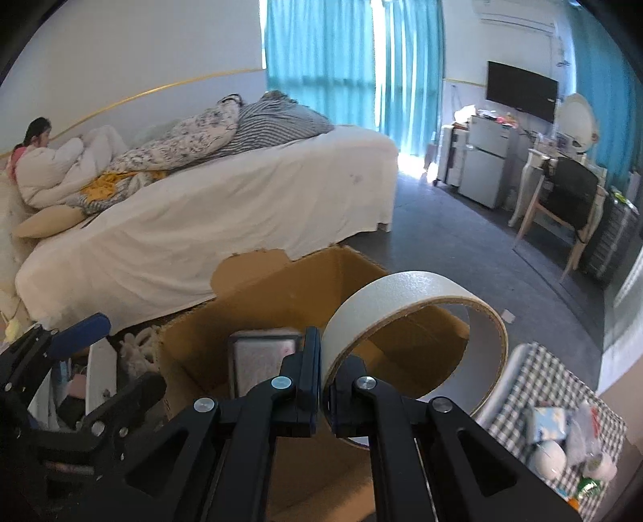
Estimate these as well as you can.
distance camera to the surface at (509, 209): 186.5 centimetres.
lens-to-surface at (469, 285) distance: 116.3 centimetres.
farther from lens, the surface at (245, 283) or the surface at (132, 368): The surface at (132, 368).
the surface at (228, 251) camera distance: 94.0 centimetres.
the surface at (409, 68) camera range: 213.2 centimetres.
estimated 3D distance, the surface at (245, 283) to the surface at (329, 82): 291.6 centimetres.
est. distance the surface at (469, 285) to the surface at (132, 368): 160.5 centimetres.
dist the surface at (228, 251) to the surface at (509, 209): 245.4 centimetres.
